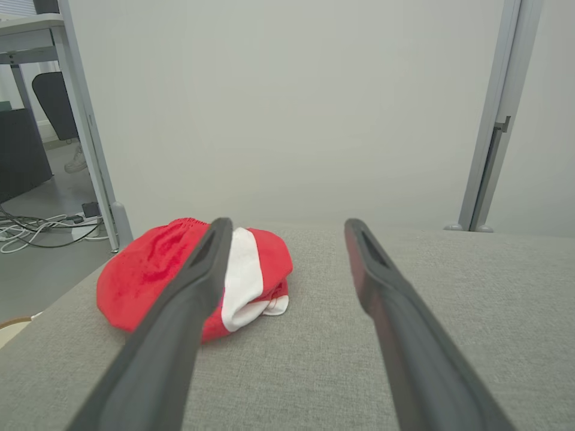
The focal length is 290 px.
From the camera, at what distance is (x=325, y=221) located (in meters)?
0.78

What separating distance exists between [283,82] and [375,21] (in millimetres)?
224

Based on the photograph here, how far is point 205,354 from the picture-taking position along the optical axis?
25.3 centimetres

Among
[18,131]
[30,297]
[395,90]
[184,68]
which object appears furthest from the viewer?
[18,131]

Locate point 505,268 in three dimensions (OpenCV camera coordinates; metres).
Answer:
(0.260, 0.063, 0.335)

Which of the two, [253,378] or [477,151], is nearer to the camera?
[253,378]

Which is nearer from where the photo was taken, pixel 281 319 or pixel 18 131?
pixel 281 319

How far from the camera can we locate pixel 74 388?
0.767ft

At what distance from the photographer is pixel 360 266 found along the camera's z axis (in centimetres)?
8.4

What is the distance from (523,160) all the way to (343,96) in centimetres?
42.7

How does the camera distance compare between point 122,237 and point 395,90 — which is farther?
point 122,237

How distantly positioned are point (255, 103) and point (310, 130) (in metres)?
0.15

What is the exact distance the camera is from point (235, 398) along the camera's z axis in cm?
21.8

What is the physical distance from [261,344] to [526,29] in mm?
725

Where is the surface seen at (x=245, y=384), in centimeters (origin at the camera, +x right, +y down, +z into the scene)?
(-3.1, 13.0, 22.8)

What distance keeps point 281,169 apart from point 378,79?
304 mm

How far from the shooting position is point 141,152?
81.5cm

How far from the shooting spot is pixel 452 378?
0.174ft

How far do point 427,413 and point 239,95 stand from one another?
28.64 inches

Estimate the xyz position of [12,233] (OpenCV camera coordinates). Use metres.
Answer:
(-1.151, 0.075, 1.223)

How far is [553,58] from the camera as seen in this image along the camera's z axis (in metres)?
0.53

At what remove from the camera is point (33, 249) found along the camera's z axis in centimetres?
112.8

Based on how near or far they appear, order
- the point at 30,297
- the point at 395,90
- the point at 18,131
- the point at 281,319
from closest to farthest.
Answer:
1. the point at 281,319
2. the point at 395,90
3. the point at 30,297
4. the point at 18,131
